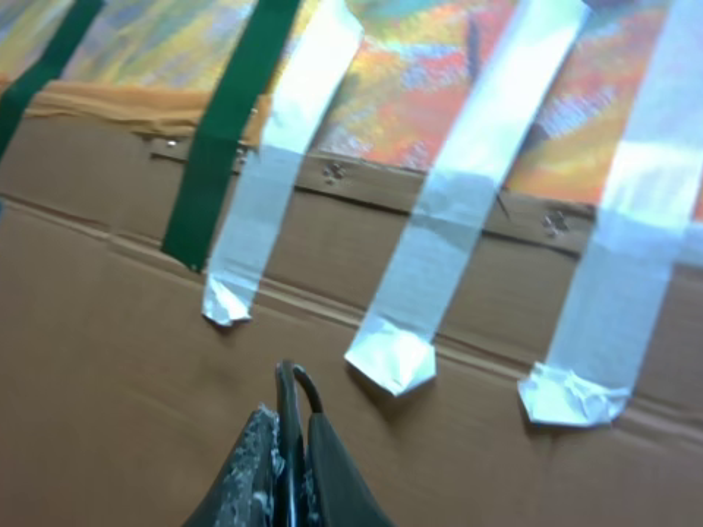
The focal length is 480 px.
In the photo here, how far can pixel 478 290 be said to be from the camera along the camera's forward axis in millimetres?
336

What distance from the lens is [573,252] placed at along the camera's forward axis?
32.9cm

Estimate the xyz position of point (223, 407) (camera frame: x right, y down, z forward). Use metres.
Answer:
(-0.098, 0.110, 0.355)

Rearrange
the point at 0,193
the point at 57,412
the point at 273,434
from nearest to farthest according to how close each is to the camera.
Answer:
the point at 273,434, the point at 57,412, the point at 0,193

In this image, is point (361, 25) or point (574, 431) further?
point (361, 25)

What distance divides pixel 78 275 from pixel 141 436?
0.160 metres

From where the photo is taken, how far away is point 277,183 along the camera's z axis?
15.39 inches

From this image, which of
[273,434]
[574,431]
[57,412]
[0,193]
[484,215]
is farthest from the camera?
[0,193]

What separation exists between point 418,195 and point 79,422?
33.4 centimetres

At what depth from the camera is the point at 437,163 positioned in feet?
1.203

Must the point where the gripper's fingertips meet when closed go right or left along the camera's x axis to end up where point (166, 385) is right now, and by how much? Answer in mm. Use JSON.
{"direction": "left", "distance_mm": 139}

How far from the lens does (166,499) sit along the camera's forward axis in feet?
1.133

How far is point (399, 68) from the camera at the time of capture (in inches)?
15.79

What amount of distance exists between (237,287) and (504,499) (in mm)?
236

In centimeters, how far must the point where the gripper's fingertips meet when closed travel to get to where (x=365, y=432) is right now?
24.8

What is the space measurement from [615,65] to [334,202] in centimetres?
22.5

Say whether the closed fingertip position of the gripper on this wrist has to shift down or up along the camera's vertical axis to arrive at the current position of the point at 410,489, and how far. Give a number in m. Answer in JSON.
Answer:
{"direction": "down", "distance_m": 0.112}

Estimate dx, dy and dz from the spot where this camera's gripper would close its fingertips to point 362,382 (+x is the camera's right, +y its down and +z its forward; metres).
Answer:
(0.017, 0.049, 0.243)

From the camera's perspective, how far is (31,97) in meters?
0.474

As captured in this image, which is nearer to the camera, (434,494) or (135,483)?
(434,494)

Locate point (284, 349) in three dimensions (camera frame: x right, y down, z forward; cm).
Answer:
(-5.1, 6.5, 35.6)

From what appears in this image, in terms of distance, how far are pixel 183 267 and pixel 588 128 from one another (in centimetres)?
32.6

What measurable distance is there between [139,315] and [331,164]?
8.12 inches

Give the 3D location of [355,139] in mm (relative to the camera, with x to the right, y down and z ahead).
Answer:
(2, -101, 390)

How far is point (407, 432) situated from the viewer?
0.322m

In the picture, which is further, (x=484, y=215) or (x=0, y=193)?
(x=0, y=193)

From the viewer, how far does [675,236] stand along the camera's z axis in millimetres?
317
